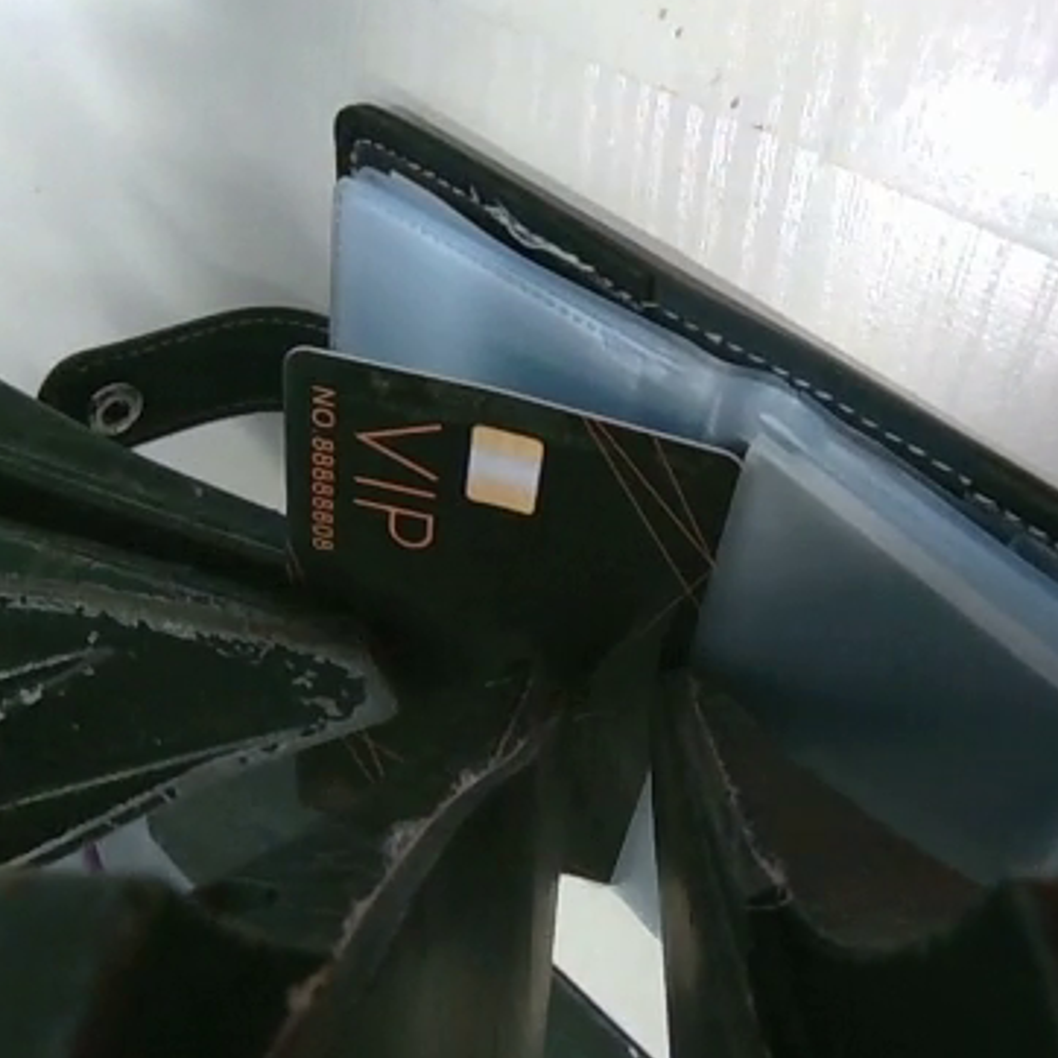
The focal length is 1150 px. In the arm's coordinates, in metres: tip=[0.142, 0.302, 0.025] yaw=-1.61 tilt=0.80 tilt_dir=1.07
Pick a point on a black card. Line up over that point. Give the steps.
Black card: pixel (495, 521)
Where the gripper would land: (627, 673)
Offset right in the picture: about -0.014 m
Offset up in the picture: about 0.021 m
Picture right, in the arm's axes = (cos(yaw), sin(yaw)) = (cos(-1.61), sin(-1.61)) = (-0.039, -0.999)
Picture up, in the arm's axes = (-sin(yaw), cos(yaw)) = (0.999, -0.039)
Move = offset right * picture right + offset up * picture up = -0.014 * (-0.039, -0.999) + 0.021 * (0.999, -0.039) = (0.022, 0.013) m
Goal = tip + move = (0.142, 0.302) + (0.022, 0.013) = (0.164, 0.315) m
Length of the move = sqrt(0.022^2 + 0.013^2) = 0.026 m
Lined up to begin with (within 0.02 m)? 0.026 >= 0.02, so no
